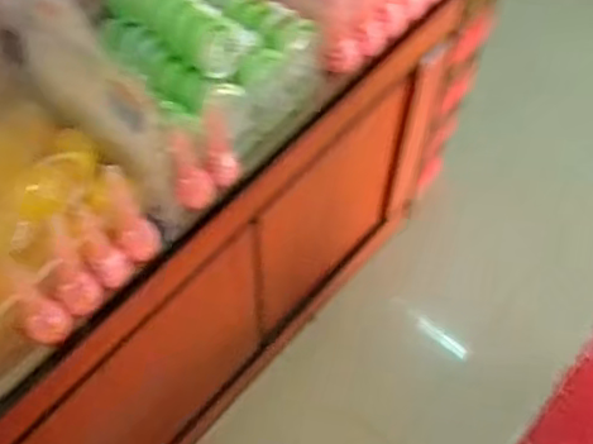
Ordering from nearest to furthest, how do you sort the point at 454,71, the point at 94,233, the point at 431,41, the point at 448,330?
the point at 94,233 < the point at 431,41 < the point at 454,71 < the point at 448,330

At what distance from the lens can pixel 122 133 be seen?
85.6cm

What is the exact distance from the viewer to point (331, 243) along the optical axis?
1473 millimetres

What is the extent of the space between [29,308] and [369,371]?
943 millimetres

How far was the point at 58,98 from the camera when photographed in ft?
2.904

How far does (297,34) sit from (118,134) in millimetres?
277

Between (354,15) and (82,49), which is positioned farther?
(354,15)

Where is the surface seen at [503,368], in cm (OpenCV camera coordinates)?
(40.8, 28.9, 155.7)

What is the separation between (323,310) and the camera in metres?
1.625

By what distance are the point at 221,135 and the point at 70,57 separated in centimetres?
18.8

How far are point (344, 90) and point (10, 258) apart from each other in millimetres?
507

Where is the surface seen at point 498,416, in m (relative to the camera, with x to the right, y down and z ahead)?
(0.392, 0.378, 1.536)

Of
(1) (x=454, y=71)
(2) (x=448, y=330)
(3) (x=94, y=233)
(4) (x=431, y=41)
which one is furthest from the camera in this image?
(2) (x=448, y=330)

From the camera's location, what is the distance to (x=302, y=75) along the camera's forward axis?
992 millimetres

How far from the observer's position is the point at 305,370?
160.8 cm

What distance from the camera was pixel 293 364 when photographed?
160.8 cm

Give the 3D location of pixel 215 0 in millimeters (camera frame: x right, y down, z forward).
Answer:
(-106, -290, 1007)

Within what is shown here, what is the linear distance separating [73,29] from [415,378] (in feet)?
3.365

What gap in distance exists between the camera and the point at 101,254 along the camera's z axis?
799 millimetres

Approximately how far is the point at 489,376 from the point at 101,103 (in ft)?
3.333

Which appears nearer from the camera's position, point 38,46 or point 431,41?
point 38,46

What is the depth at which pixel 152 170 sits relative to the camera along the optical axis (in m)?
0.856
